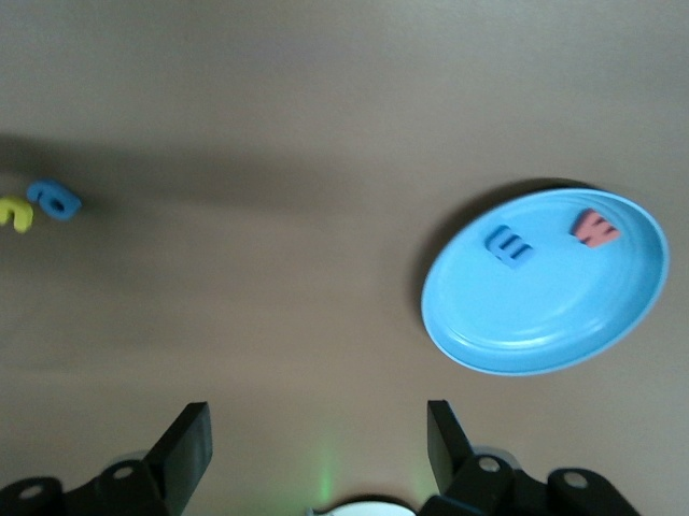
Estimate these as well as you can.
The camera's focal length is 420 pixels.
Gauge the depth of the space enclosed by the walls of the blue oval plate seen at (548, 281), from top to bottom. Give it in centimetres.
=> ~2.3 centimeters
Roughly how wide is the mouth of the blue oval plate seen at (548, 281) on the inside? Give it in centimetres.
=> ~18.9 centimeters
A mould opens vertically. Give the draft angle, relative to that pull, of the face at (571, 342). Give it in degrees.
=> ~56 degrees
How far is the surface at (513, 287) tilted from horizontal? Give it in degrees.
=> ~1 degree
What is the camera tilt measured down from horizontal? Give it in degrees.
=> ~56 degrees
